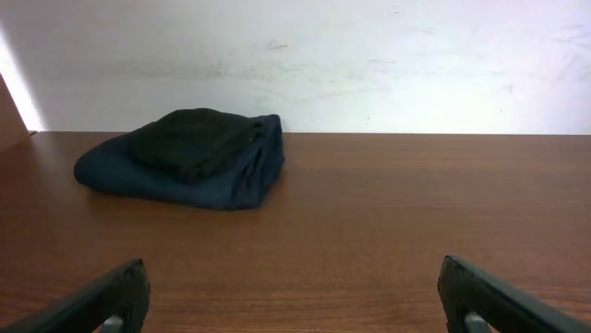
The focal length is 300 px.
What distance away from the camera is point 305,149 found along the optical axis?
557mm

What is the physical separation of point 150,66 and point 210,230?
15.03 inches

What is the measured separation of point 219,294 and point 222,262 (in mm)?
40

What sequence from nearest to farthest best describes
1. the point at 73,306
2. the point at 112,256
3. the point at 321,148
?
the point at 73,306 < the point at 112,256 < the point at 321,148

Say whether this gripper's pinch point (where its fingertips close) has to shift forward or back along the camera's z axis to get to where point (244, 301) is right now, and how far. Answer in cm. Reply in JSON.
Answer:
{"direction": "forward", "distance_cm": 18.3}

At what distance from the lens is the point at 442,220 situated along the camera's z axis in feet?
1.245

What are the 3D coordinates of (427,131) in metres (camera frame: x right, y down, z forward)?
(0.273, -0.073, 0.622)

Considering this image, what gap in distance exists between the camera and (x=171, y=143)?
0.424 meters

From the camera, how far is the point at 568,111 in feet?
1.946

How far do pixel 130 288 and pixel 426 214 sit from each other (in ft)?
1.234

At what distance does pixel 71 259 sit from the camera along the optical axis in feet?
1.054

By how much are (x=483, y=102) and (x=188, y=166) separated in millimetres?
563

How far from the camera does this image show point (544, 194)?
16.87 inches

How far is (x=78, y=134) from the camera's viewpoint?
24.30 inches

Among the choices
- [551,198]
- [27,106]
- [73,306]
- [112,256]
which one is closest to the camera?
[73,306]

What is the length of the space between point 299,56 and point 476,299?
21.18 inches

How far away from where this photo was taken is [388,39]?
0.539m

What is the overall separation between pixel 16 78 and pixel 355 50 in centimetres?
66.3

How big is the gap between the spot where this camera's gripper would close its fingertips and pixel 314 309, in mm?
200

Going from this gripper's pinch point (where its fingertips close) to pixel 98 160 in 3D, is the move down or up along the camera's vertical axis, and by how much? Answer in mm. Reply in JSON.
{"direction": "up", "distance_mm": 43}

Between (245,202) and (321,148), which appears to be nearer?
(245,202)

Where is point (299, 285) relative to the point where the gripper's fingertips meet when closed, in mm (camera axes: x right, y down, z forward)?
(5, 82, 199)

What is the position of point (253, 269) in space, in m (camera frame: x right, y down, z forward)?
(-0.044, 0.107, 0.311)

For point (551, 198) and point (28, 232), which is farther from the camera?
point (551, 198)

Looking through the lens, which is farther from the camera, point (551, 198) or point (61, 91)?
point (61, 91)

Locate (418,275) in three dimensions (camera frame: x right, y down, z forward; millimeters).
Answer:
(126, 110, 305)

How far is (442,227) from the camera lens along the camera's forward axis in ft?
1.210
